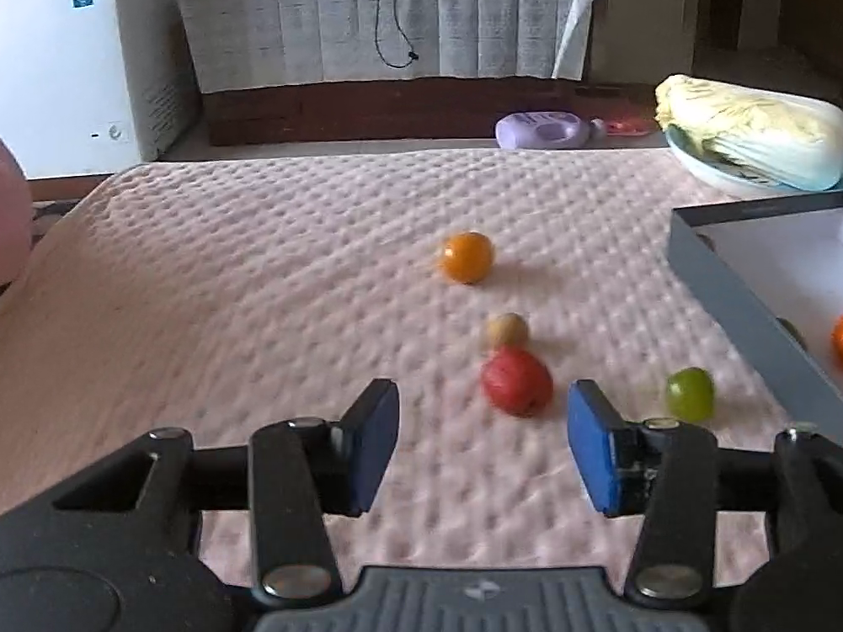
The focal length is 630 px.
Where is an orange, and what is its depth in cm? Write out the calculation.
Pixel: (467, 257)
Edge pixels: (440, 251), (494, 263)
Apparent size = sqrt((494 - 440)^2 + (263 - 251)^2) = 55 px
True size: about 3.6 cm
Distance = focal length * true size / apparent size = 630 * 3.6 / 55 = 41.2 cm
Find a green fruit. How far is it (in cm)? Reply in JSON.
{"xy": [690, 394], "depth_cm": 29.6}
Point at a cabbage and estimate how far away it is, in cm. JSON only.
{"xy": [756, 133], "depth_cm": 52.9}
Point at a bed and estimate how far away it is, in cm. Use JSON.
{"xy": [285, 259], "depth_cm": 43.4}
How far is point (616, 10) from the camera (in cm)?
207.9
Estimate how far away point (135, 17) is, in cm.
150.6
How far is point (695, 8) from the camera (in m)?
2.083
